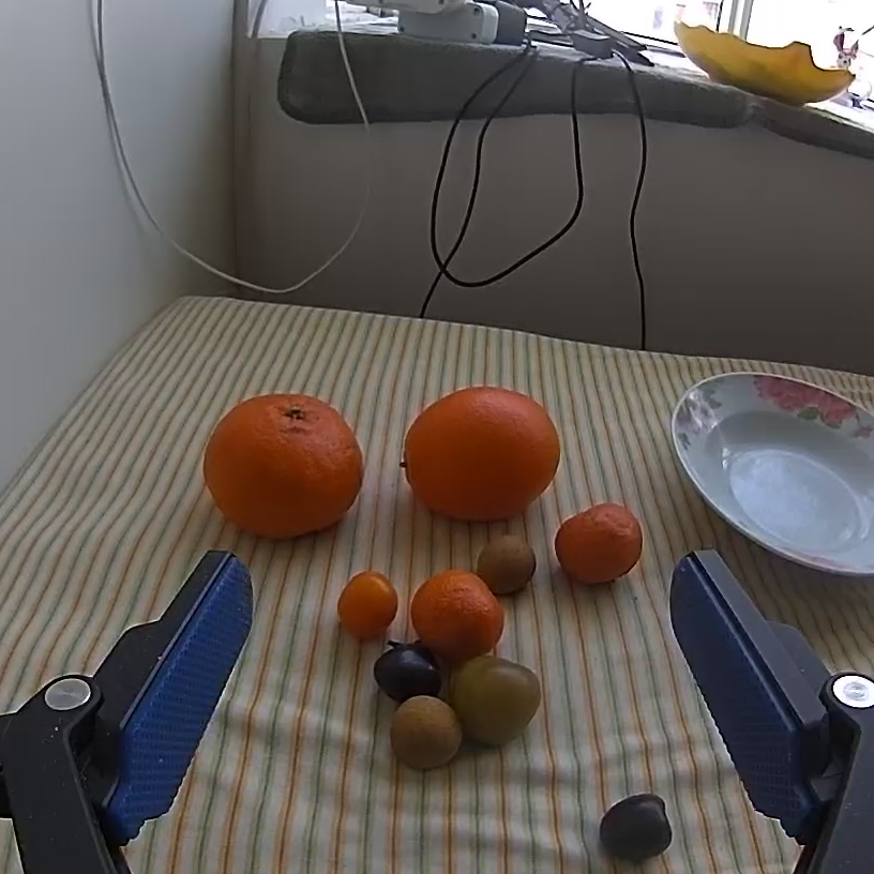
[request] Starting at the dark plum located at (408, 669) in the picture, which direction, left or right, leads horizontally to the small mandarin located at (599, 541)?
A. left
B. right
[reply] B
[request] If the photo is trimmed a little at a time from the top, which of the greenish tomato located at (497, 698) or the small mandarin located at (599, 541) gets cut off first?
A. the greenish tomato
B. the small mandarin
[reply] B
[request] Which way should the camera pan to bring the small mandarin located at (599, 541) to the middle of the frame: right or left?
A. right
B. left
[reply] A
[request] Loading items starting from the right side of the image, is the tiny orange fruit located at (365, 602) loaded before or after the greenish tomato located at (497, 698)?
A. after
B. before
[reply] A
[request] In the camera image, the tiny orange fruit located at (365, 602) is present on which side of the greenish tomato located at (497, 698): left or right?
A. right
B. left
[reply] B
